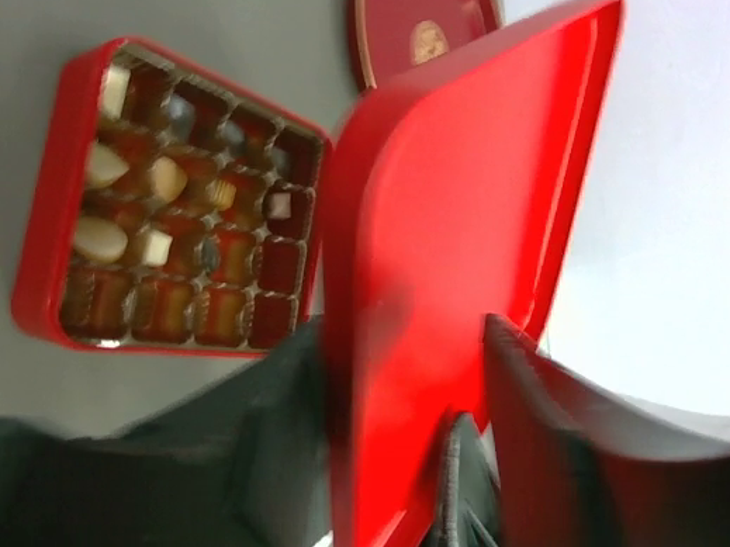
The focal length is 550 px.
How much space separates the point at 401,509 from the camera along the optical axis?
0.719 ft

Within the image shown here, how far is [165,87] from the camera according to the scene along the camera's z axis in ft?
1.160

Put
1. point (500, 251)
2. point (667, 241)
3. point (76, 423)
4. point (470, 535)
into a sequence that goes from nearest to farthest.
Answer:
point (500, 251) < point (470, 535) < point (76, 423) < point (667, 241)

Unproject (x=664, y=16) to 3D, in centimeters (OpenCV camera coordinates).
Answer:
(39.5, -33.9, 68.3)

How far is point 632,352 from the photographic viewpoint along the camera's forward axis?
827 mm

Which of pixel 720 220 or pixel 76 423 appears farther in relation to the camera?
pixel 720 220

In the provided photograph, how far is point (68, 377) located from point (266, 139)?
0.210 meters

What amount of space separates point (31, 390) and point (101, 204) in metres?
0.119

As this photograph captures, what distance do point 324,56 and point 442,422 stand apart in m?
0.396

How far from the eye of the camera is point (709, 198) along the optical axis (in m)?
0.704

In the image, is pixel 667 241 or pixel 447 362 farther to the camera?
pixel 667 241

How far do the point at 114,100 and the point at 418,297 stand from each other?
0.922 ft

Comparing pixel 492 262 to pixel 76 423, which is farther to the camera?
pixel 76 423

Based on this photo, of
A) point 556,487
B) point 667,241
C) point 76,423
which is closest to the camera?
point 556,487

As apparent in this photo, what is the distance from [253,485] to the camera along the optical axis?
0.081 metres

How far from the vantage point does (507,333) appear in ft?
0.400

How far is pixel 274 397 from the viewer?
92 mm

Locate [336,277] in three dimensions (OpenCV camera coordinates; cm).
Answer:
(-0.5, 0.1, 10.8)

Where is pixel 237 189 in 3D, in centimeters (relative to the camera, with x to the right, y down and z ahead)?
(-9.4, -6.3, 41.3)

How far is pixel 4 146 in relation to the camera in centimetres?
32.6

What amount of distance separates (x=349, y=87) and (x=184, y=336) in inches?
11.51

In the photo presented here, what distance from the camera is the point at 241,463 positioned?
0.248 ft

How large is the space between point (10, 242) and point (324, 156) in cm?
22.0
